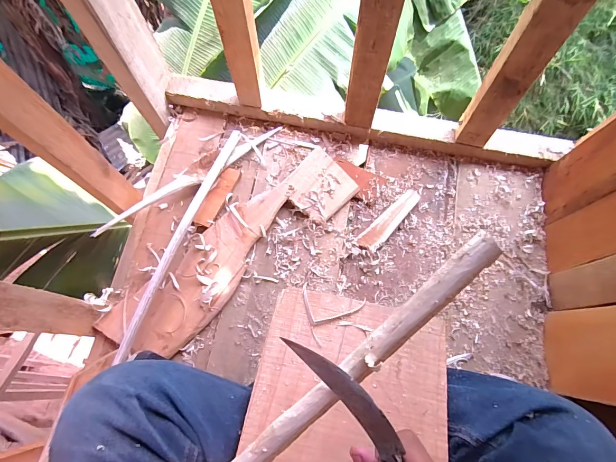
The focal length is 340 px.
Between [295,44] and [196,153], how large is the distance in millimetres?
879

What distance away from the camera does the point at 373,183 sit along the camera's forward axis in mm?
613

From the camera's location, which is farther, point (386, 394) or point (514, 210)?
point (514, 210)

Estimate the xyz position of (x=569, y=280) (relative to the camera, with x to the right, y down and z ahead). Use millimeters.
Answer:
(383, 72, 495)

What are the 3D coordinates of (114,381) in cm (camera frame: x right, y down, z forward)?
(-18.3, 14.2, 32.0)

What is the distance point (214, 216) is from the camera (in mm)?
588

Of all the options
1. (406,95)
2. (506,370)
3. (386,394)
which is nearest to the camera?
(386,394)

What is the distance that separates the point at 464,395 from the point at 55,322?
52.5 cm

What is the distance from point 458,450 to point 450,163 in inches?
18.46

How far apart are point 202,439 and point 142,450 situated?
50 mm

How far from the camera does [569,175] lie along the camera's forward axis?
536mm

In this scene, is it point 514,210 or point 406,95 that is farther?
point 406,95

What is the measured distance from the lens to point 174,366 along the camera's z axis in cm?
35.9

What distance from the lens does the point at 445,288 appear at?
200 mm

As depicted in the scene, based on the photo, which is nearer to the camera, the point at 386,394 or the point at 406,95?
the point at 386,394

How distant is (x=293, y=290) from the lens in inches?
15.37

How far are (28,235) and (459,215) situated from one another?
2.648 feet

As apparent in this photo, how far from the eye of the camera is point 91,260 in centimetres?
99.4

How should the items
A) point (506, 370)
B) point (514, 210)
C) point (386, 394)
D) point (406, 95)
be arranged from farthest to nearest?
point (406, 95)
point (514, 210)
point (506, 370)
point (386, 394)

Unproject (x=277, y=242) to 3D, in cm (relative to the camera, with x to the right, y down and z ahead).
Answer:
(-5.3, 2.0, 58.4)

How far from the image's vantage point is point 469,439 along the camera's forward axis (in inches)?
12.73

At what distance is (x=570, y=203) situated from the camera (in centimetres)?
52.3

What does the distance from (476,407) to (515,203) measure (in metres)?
0.39
